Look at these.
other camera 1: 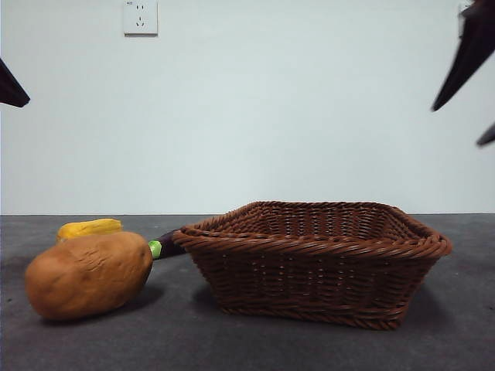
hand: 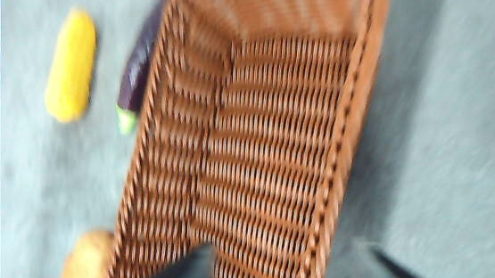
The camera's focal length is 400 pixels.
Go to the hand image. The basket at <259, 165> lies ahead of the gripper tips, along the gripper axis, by 18.9 cm.
